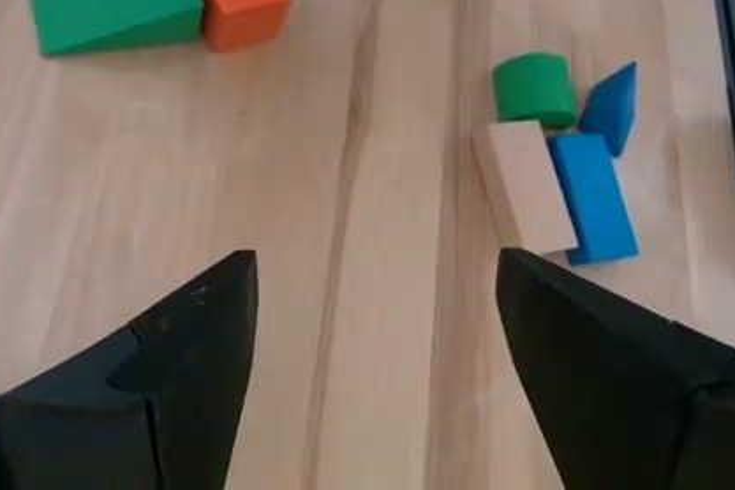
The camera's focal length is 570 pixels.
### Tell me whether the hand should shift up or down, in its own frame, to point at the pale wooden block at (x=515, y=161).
Down

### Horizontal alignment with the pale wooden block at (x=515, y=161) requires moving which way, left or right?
Right

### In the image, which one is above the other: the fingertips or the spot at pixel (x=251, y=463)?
The fingertips

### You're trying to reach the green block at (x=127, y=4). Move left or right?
Left

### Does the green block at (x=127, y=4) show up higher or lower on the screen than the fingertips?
Higher

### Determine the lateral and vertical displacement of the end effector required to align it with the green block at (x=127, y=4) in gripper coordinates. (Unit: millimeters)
Left by 84 millimeters, up by 44 millimeters

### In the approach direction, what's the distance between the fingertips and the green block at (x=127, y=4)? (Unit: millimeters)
128 millimeters

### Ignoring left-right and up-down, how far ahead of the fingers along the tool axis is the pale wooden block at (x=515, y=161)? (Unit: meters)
0.14 meters

